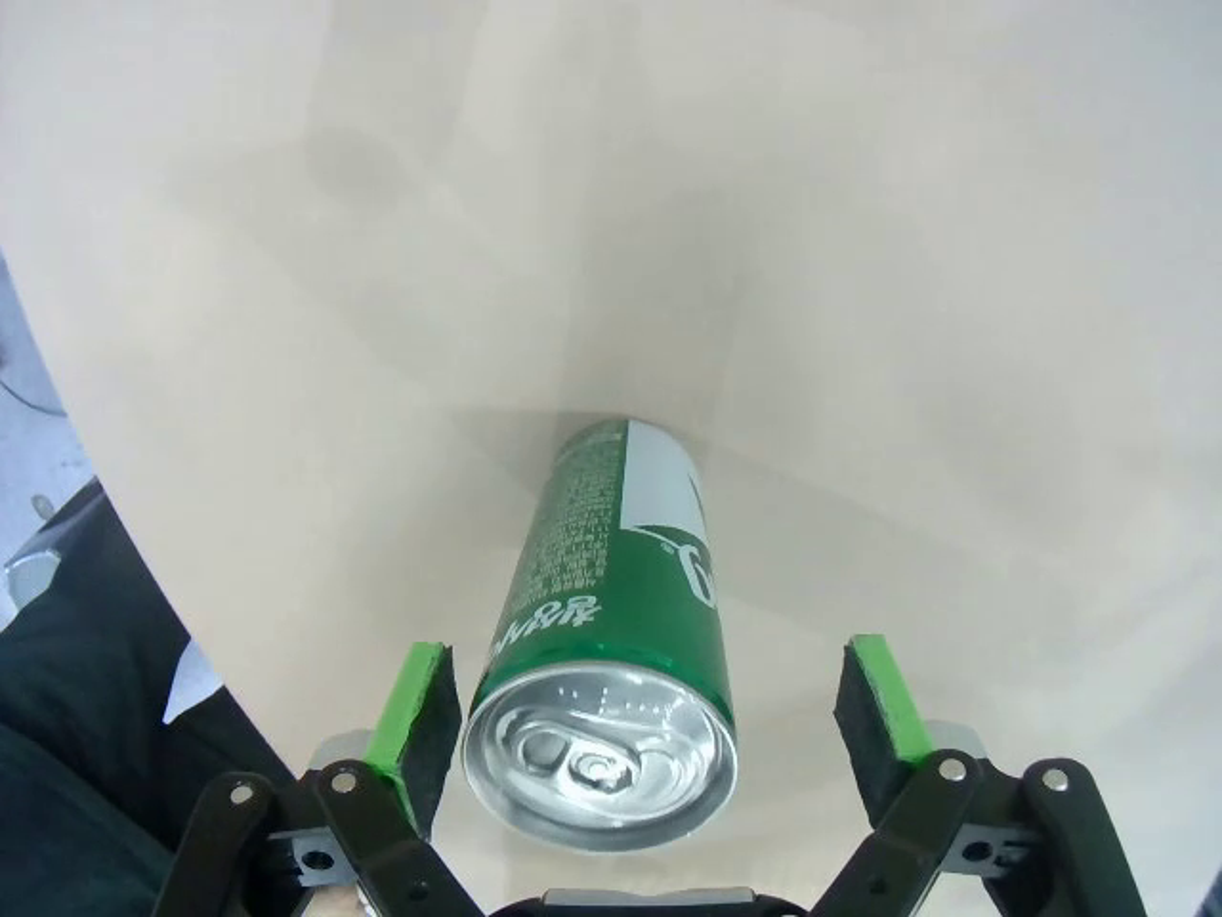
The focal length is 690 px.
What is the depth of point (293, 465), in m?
0.241
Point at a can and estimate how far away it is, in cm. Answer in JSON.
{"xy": [600, 726], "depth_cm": 11.6}
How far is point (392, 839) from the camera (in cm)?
8.2
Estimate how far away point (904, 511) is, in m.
0.235
